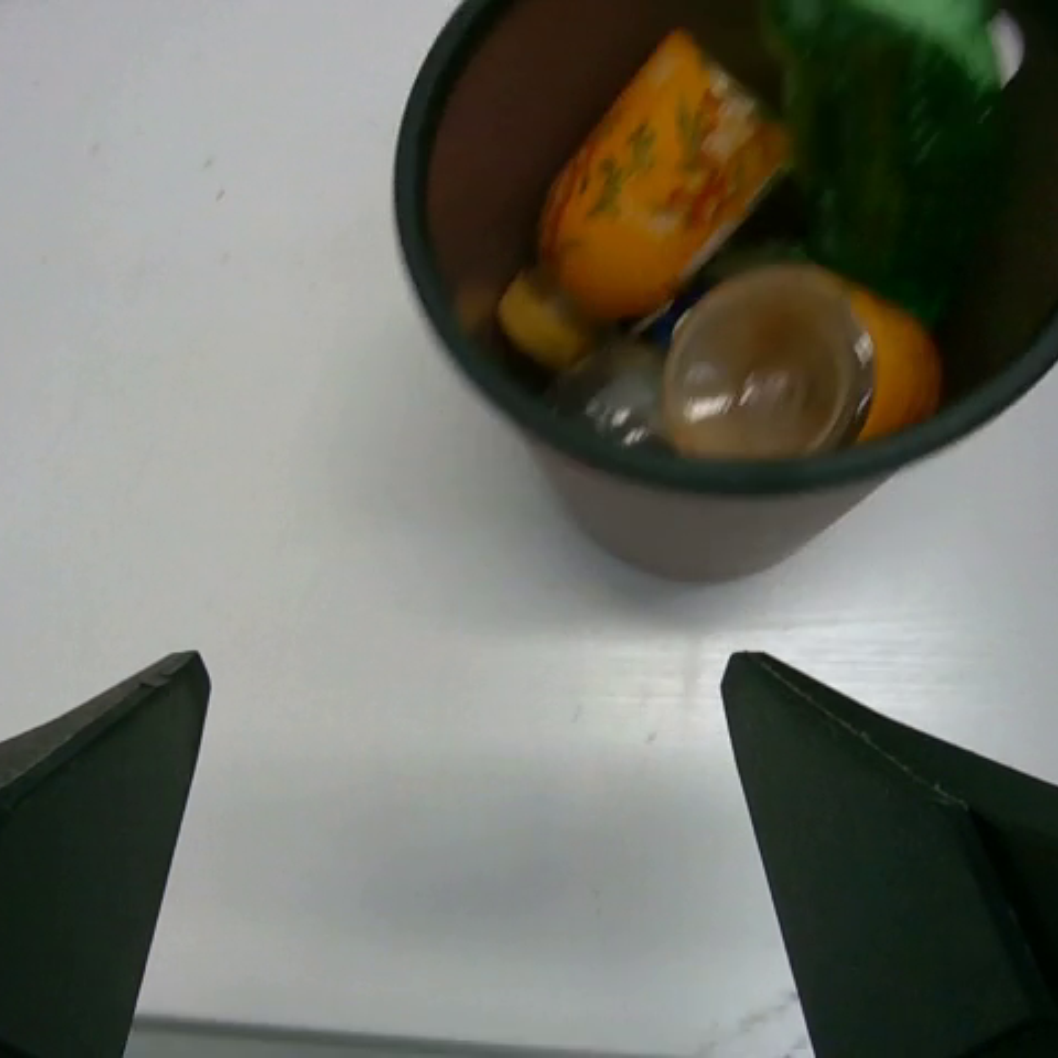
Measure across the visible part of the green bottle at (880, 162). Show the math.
True size ~ 6.2 cm
Edges: (796, 162), (997, 162)
Apparent size = 997 - 796 = 201 px
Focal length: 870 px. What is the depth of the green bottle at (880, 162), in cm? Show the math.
Depth = focal length * true size / apparent size = 870 * 6.2 / 201 = 26.8 cm
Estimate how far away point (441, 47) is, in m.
0.267
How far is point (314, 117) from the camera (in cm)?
56.0
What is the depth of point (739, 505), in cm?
24.2
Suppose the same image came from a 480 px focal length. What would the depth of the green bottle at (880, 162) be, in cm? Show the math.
Depth = focal length * true size / apparent size = 480 * 6.2 / 201 = 14.8 cm
